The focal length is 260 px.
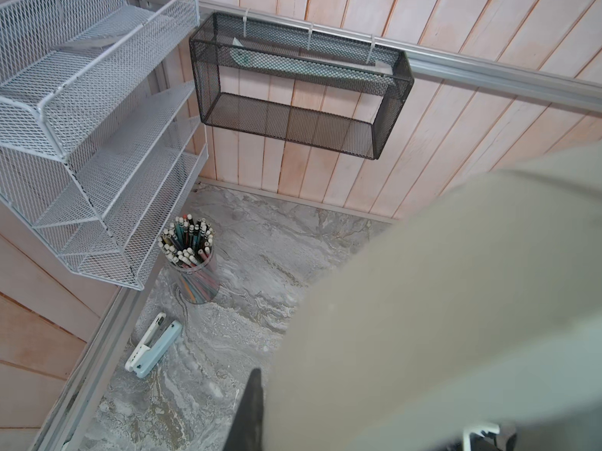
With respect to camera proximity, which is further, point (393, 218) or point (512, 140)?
point (393, 218)

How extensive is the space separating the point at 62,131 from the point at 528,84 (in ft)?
2.200

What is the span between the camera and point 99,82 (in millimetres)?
222

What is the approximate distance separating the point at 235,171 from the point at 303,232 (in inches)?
10.15

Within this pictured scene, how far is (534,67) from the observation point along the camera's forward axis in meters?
0.512

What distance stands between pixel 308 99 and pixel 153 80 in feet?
1.070

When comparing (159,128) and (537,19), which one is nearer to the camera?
(159,128)

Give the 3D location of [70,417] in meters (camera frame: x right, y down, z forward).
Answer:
(-0.398, 0.310, 0.394)

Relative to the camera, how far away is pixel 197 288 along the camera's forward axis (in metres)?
0.484

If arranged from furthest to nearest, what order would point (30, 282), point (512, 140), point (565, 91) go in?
point (512, 140)
point (565, 91)
point (30, 282)

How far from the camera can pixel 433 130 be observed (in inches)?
23.97

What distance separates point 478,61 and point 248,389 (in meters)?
0.600

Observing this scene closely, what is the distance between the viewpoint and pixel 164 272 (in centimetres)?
54.8

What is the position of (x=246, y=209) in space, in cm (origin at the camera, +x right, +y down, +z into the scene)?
(-15.2, -3.9, 69.4)

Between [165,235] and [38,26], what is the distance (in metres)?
0.268

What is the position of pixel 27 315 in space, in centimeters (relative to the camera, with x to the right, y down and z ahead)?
(-41.0, 12.6, 34.1)

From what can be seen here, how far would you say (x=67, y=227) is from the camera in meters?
0.351

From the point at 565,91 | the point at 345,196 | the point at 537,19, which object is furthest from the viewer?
the point at 345,196

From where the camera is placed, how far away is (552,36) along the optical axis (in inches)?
18.85

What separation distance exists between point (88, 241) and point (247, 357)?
1.089 ft

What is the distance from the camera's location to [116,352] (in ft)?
1.471

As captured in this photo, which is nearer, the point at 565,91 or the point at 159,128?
the point at 159,128

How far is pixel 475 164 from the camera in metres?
0.660
